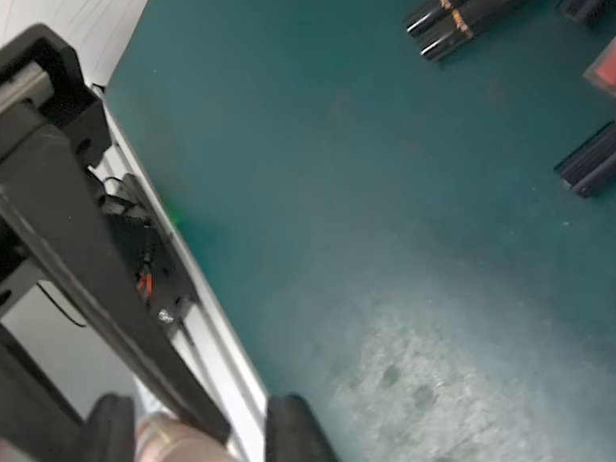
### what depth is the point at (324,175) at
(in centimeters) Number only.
42.6

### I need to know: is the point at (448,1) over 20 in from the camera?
no

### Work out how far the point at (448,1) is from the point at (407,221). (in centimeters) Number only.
13.6

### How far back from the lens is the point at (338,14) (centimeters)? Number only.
44.2

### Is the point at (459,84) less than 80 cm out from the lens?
yes

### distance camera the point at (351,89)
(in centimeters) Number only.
42.3

